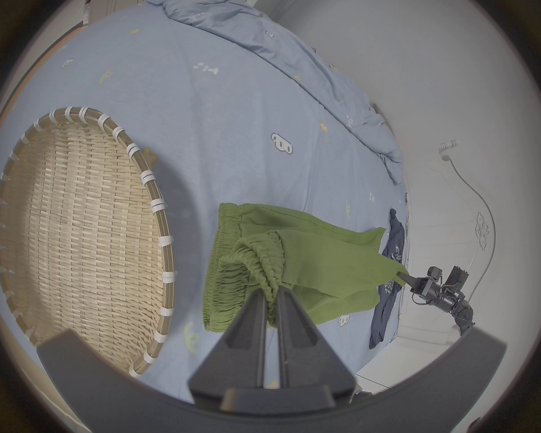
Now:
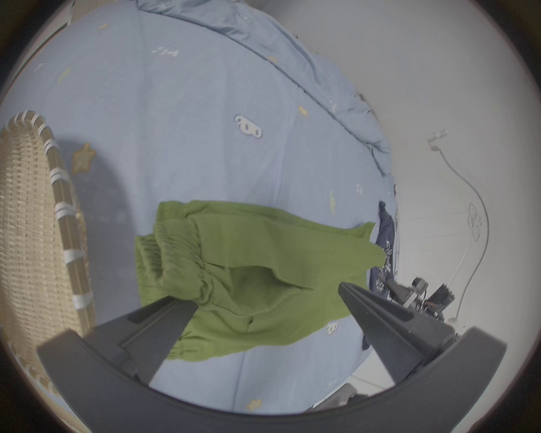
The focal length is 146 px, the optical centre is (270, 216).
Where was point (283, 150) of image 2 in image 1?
[308, 164]
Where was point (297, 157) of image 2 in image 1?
[320, 169]
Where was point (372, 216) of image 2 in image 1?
[383, 222]
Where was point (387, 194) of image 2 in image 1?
[398, 202]
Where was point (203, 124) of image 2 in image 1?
[248, 142]
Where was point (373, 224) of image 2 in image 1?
[383, 230]
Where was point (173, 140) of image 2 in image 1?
[226, 154]
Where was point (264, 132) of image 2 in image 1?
[294, 148]
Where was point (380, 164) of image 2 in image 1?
[392, 173]
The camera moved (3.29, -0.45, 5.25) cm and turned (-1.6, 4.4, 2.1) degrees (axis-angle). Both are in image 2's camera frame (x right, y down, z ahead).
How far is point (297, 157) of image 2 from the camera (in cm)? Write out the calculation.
In image 1: (320, 169)
Lens distortion: small
Without the rotation = (320, 169) rotated by (1.6, -4.4, -2.1) degrees = (306, 164)
Parallax in x = 306 - 297 = 9 px, too small to triangulate
Estimated depth ≈ 26.8 cm
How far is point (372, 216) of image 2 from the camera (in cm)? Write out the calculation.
In image 1: (383, 222)
Lens distortion: too large to triangulate
Estimated depth ≈ 48.6 cm
